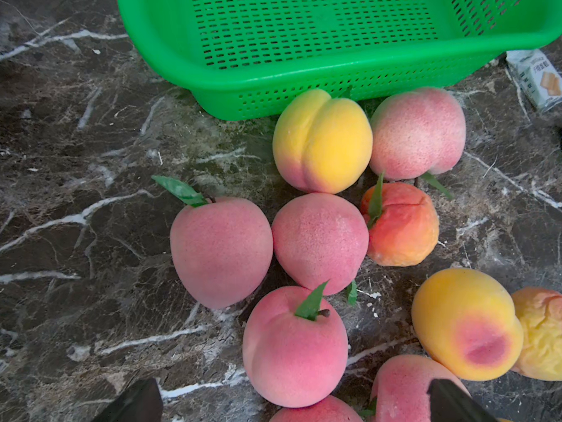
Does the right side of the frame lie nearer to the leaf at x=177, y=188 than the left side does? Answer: no
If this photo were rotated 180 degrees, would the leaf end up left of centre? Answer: no
